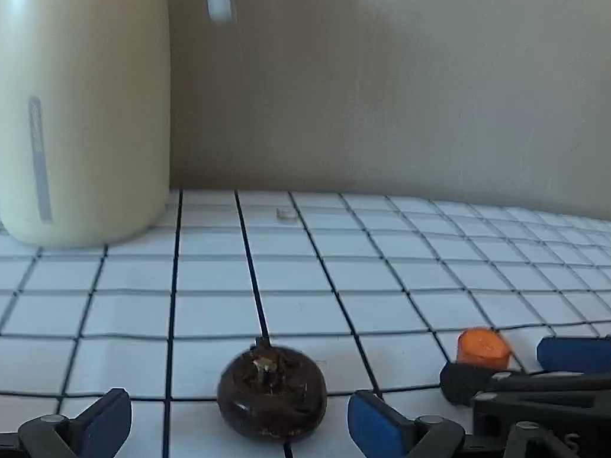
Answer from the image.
To reach the cream jug, does the dark round fruit located at column 272, row 393 need to go left or right, judging by the image? Left
To get to the cream jug, does the dark round fruit located at column 272, row 393 need to travel up or down in the frame? Up
Is the dark round fruit located at column 272, row 393 wider than what fits between fingers that open to 2cm? Yep
